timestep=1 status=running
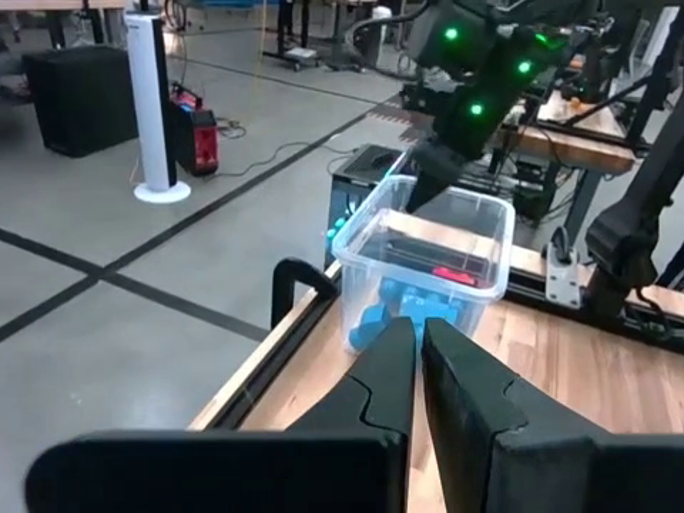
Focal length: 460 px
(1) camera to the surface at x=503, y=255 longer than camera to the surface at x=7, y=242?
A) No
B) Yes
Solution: A) No
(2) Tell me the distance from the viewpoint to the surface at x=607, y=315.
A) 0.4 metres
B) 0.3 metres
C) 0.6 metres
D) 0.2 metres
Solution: C) 0.6 metres
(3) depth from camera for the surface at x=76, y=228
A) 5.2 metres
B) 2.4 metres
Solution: B) 2.4 metres
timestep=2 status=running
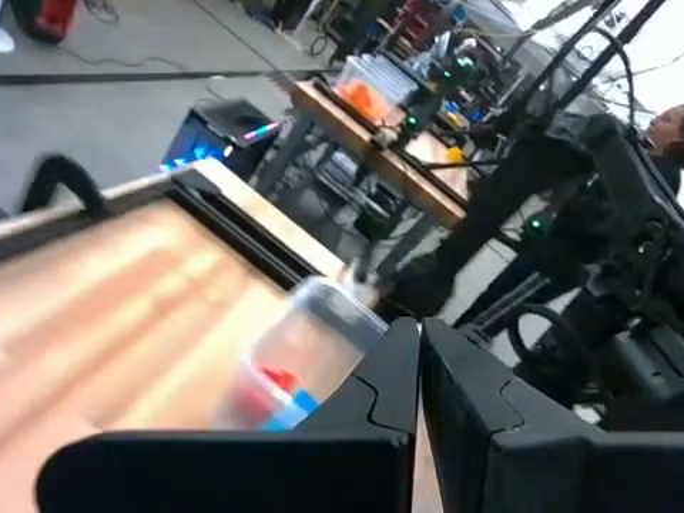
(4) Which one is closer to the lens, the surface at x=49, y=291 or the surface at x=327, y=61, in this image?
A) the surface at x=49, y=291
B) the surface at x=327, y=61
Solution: A) the surface at x=49, y=291
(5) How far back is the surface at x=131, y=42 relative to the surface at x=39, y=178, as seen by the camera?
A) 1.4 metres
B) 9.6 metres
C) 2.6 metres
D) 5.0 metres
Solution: C) 2.6 metres
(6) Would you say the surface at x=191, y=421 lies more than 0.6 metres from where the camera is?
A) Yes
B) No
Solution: B) No
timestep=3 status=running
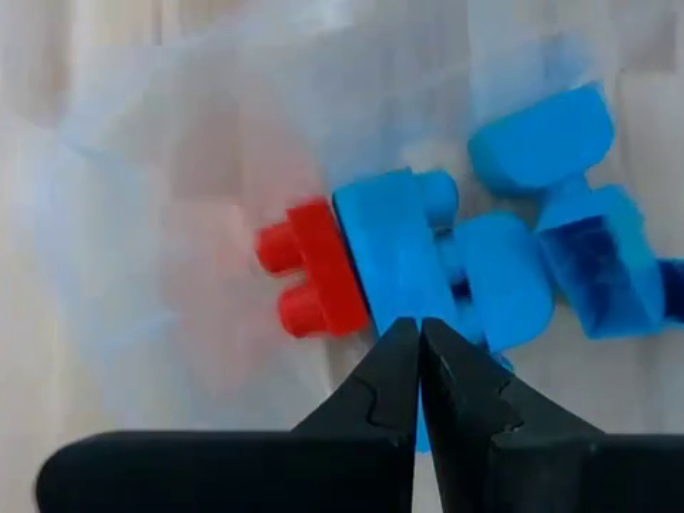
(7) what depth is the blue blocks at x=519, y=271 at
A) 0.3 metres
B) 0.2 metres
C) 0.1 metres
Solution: B) 0.2 metres
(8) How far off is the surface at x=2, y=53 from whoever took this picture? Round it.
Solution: 0.3 metres
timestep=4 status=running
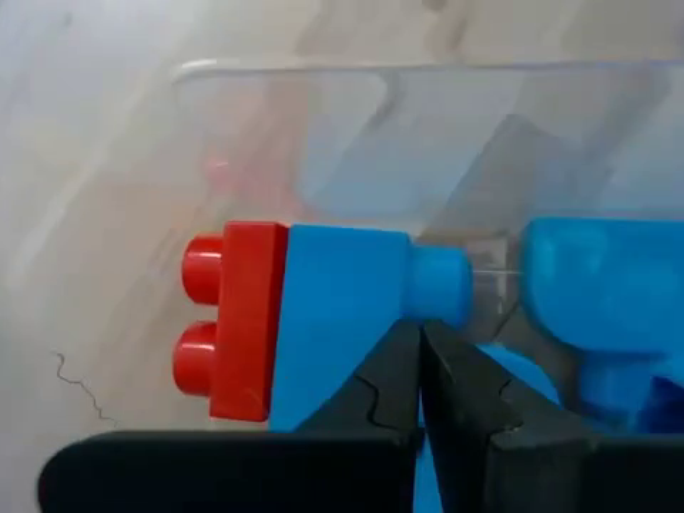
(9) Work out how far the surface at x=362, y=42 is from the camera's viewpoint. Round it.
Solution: 0.2 metres
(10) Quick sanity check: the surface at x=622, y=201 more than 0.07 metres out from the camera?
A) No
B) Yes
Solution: B) Yes
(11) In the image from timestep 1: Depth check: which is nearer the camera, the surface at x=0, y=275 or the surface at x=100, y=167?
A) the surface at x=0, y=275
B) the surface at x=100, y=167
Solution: A) the surface at x=0, y=275
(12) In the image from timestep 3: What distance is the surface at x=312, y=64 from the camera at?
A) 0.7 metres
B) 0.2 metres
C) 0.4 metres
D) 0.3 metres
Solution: D) 0.3 metres
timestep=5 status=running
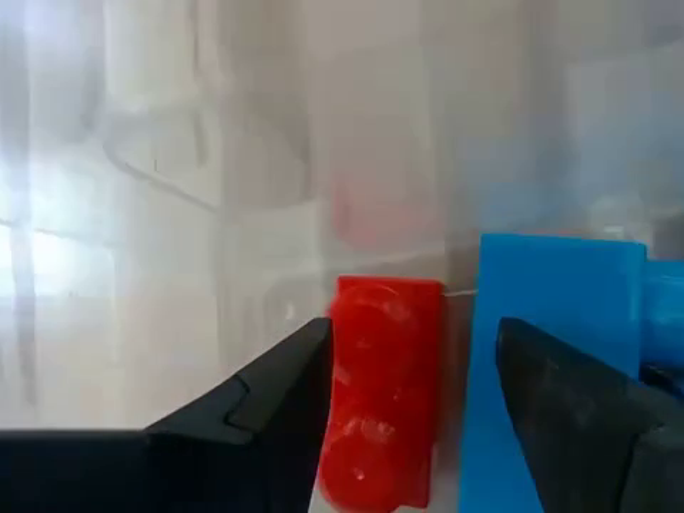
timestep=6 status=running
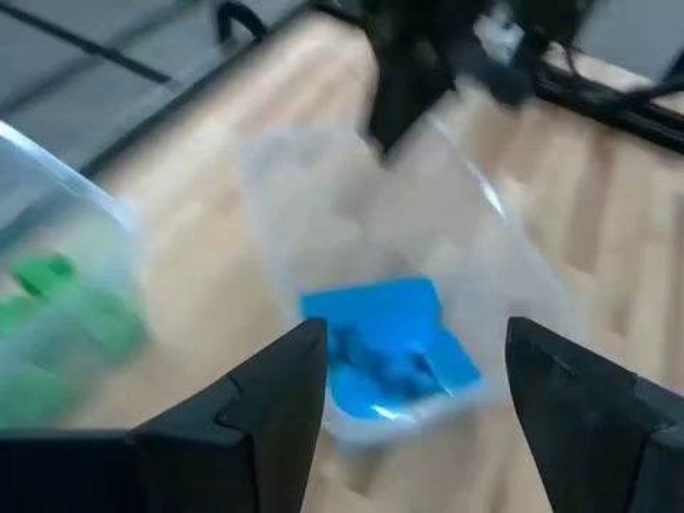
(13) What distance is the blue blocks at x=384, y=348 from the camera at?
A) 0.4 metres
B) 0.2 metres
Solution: A) 0.4 metres
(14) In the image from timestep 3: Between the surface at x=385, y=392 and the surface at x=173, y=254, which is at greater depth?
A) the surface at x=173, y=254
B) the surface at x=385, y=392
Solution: A) the surface at x=173, y=254
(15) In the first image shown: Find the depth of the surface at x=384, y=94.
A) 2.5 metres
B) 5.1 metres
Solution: B) 5.1 metres
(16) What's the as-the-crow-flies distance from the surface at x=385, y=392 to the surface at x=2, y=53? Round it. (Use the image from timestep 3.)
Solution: 0.3 metres
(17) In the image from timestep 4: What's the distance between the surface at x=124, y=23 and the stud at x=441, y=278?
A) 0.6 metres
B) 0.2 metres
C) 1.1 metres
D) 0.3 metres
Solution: B) 0.2 metres
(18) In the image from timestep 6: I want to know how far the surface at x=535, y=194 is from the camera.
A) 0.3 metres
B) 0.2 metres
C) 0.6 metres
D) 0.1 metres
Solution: C) 0.6 metres
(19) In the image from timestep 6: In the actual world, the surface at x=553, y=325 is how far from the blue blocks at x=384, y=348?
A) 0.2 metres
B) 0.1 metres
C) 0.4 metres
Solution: A) 0.2 metres
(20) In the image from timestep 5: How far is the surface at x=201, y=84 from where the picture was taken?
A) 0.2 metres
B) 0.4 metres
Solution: A) 0.2 metres
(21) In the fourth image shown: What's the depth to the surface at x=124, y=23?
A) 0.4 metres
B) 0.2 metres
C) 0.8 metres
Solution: B) 0.2 metres
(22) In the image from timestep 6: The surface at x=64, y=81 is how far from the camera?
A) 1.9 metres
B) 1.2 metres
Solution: A) 1.9 metres
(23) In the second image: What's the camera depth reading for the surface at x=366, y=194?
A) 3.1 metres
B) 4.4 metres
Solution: A) 3.1 metres
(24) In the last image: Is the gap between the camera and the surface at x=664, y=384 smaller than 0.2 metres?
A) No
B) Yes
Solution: A) No
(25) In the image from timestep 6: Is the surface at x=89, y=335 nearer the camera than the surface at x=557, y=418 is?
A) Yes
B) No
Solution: B) No
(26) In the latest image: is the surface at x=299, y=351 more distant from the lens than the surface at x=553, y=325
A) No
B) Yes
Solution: A) No
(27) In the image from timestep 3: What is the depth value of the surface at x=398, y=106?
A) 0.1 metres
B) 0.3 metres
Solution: B) 0.3 metres
